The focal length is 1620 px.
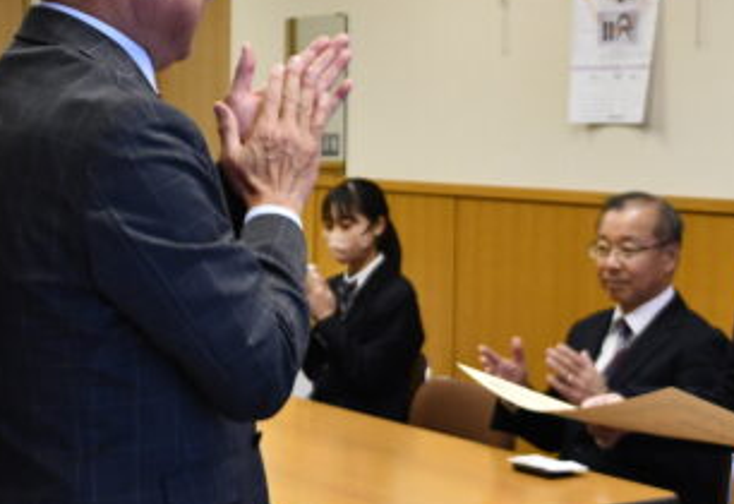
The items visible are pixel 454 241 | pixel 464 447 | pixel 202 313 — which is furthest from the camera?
pixel 454 241

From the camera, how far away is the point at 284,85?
168 cm

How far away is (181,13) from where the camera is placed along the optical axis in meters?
1.64

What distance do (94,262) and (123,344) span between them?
0.09 m

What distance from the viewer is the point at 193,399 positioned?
1.57 meters

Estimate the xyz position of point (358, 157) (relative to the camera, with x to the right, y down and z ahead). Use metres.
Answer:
(-0.04, -0.40, 6.84)

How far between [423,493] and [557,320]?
272 centimetres

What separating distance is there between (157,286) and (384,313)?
326 centimetres

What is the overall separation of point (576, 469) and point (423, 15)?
3441 mm

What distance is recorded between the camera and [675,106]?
209 inches

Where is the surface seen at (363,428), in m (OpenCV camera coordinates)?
(-0.01, 0.41, 3.81)

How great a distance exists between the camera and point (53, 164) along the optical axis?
152cm

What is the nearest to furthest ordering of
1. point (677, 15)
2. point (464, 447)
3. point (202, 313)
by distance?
1. point (202, 313)
2. point (464, 447)
3. point (677, 15)

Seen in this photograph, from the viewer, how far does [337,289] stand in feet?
16.5

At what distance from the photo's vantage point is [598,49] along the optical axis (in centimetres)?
555

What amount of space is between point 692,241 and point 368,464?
2.13 m

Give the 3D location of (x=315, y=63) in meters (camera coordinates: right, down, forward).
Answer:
(-0.05, -0.20, 1.70)

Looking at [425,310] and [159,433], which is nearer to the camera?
[159,433]

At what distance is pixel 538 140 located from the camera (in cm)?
586

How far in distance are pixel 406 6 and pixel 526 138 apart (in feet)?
3.09

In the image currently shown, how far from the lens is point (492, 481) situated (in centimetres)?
322

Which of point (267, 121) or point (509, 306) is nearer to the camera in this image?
point (267, 121)
